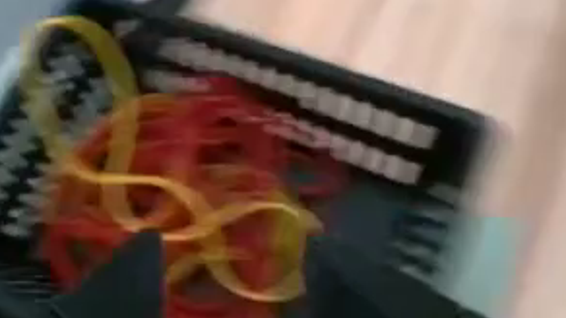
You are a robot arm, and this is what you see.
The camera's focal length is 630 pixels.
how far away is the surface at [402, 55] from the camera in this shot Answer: 446mm
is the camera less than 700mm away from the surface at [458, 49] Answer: Yes
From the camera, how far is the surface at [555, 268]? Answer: 385mm
